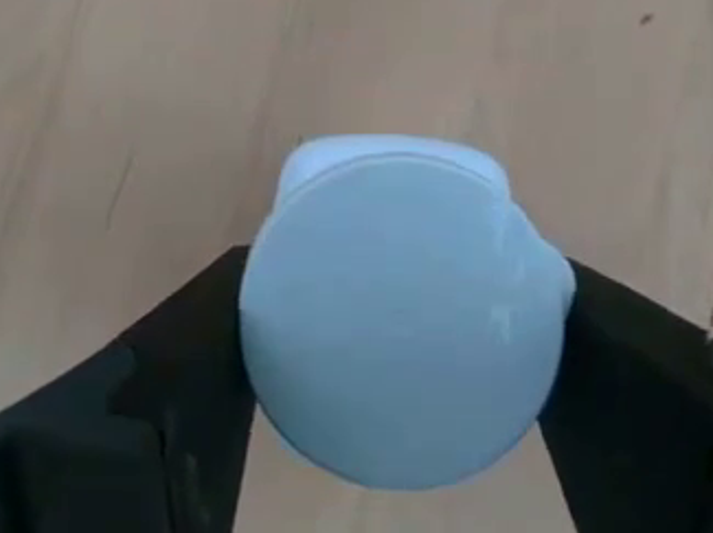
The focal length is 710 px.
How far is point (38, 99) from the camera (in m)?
0.169
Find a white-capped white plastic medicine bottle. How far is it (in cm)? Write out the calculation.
Location: (406, 330)
Endpoints: (244, 280), (560, 345)
Apparent span = sqrt((560 - 244)^2 + (345 - 280)^2) = 323 px
Physical span ≈ 3.8 cm
Depth = focal length * physical span / apparent span = 710 * 3.8 / 323 = 8.4 cm
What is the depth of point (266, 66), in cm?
16.8
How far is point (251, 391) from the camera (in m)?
0.094
